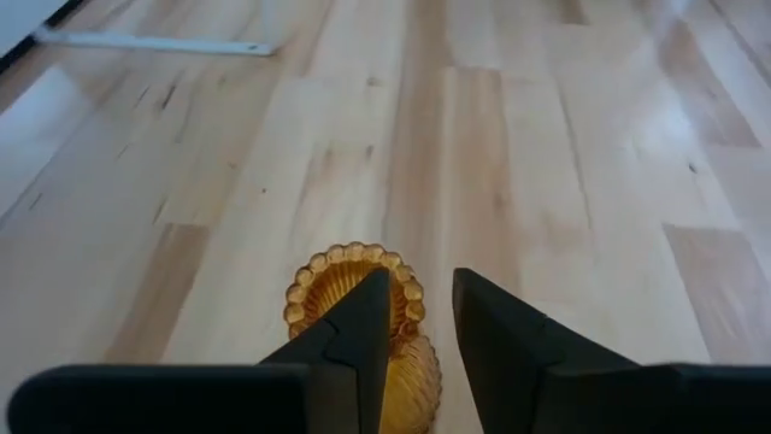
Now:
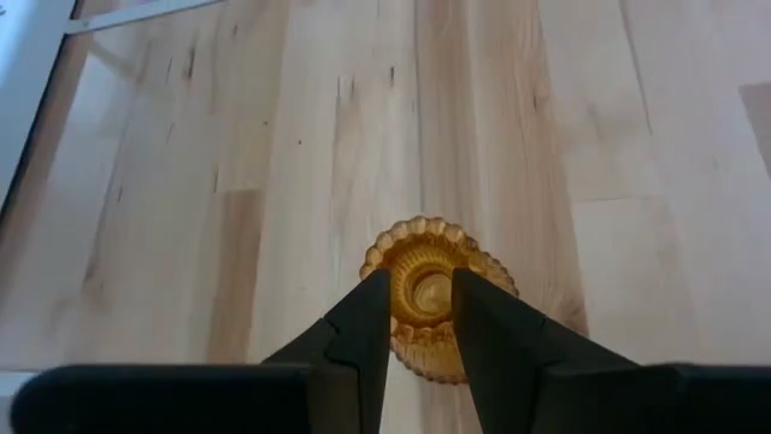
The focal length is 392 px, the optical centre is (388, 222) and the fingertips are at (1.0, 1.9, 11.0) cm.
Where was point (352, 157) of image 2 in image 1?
[315, 215]
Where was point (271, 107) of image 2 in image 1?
[242, 154]
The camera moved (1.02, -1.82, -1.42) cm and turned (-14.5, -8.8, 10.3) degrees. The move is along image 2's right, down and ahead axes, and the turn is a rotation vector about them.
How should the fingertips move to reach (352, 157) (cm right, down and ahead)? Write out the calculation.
In image 1: (315, 215)
Lens distortion: small
Corrected for the turn = (315, 215) rotated by (14.5, 8.8, -10.3) degrees = (365, 123)
Disparity in y = 123 - 157 = -34 px
Pixels from centre = 123 - 222 = -99 px
Depth = (focal length * move down - pixels from centre * move ahead) / disparity = (392 * (-1.82) - (-99) * (-1.42)) / (-34) = (-713.44 - 140.58) / (-34) = -854.02 / (-34) = 25.1 cm
Right of the camera = (x - centre x) * depth / focal length = (352 - 388) * 25.1 / 392 = -2.3 cm
Down from the camera = (y - centre y) * depth / focal length = (157 - 222) * 25.1 / 392 = -4.2 cm
From the fingertips = (right, down, depth) - fingertips = (-2.3, -4.2, 25.1) - (1.0, 1.9, 11.0) = (-3.3, -6.1, 14.1) cm
Would closing now pinch that exact spot? no
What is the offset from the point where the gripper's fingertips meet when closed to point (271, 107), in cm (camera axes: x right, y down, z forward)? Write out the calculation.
In image 1: (242, 154)
Lens distortion: small
Corrected for the turn = (242, 154) rotated by (14.5, 8.8, -10.3) degrees = (281, 75)
Disparity in y = 75 - 107 = -32 px
Pixels from centre = 75 - 222 = -147 px
Depth = (focal length * move down - pixels from centre * move ahead) / disparity = (392 * (-1.82) - (-147) * (-1.42)) / (-32) = (-713.44 - 208.74) / (-32) = -922.18 / (-32) = 28.8 cm
Right of the camera = (x - centre x) * depth / focal length = (271 - 388) * 28.8 / 392 = -8.6 cm
Down from the camera = (y - centre y) * depth / focal length = (107 - 222) * 28.8 / 392 = -8.4 cm
From the fingertips = (right, down, depth) - fingertips = (-8.6, -8.4, 28.8) - (1.0, 1.9, 11.0) = (-9.6, -10.3, 17.8) cm
Would closing now pinch that exact spot? no
